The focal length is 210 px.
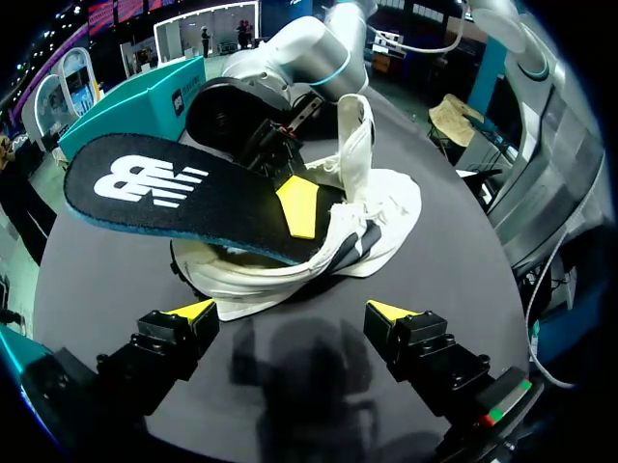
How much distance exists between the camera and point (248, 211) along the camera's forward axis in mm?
113

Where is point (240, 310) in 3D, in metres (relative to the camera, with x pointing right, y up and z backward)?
(-0.055, -0.071, -0.168)

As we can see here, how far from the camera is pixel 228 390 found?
0.138 metres

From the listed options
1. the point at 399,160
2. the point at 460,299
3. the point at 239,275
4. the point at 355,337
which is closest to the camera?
the point at 239,275

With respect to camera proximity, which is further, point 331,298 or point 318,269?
point 331,298

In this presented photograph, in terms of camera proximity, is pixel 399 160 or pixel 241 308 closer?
pixel 241 308

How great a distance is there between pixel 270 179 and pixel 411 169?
0.308 m

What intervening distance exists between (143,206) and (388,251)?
21.6 cm

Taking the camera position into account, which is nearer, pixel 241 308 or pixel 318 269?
pixel 318 269

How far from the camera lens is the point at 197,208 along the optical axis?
0.088m

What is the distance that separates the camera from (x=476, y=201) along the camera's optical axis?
313 millimetres

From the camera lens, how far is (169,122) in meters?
0.292

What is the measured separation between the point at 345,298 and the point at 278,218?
0.120 metres

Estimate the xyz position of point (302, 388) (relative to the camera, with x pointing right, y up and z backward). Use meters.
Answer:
(0.001, -0.144, -0.147)

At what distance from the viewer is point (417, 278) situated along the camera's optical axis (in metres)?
0.215

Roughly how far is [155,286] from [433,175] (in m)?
0.486

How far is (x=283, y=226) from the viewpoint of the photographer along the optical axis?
0.426ft

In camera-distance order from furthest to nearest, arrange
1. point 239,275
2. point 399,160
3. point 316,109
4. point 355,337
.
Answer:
point 399,160
point 355,337
point 316,109
point 239,275

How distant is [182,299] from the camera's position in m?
0.182

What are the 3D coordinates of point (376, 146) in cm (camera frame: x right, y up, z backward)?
(14.7, 16.9, -36.2)

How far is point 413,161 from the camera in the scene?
0.349 meters

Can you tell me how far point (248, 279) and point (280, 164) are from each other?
89 mm

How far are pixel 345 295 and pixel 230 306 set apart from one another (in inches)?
4.48
